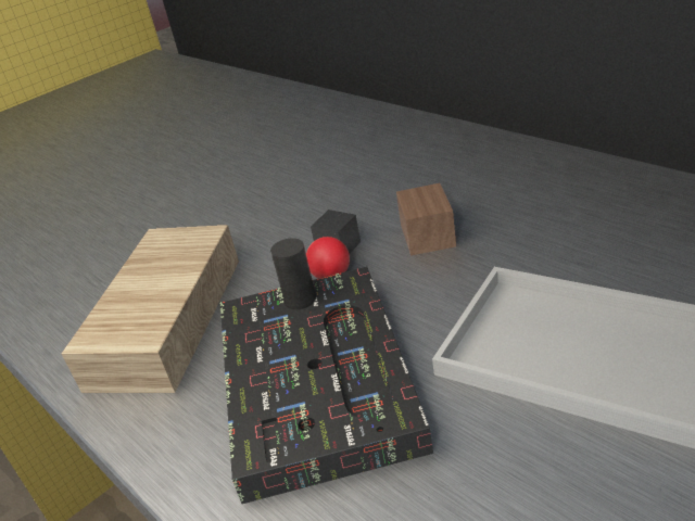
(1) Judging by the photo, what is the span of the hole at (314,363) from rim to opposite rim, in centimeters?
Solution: 1.2
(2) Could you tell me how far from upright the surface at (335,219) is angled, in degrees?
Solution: 90
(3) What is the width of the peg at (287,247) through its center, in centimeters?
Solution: 2.9
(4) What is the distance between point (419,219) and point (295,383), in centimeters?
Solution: 22.4
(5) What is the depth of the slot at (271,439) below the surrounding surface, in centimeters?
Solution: 0.4
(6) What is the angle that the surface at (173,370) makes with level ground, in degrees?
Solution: 90
